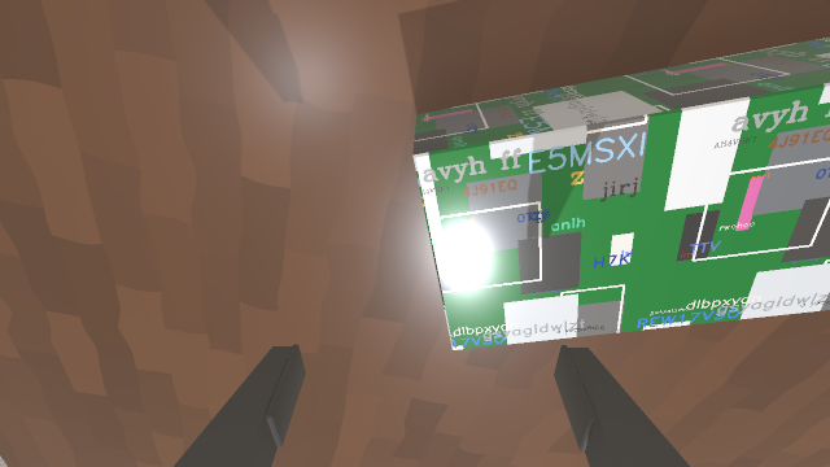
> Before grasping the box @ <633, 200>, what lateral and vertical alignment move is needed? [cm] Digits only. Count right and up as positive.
[8.0, 4.4]
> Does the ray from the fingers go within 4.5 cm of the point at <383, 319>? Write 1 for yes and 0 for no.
0
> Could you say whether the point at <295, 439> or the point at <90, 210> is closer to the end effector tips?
point at <90, 210>
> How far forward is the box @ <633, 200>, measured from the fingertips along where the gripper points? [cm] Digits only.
4.2
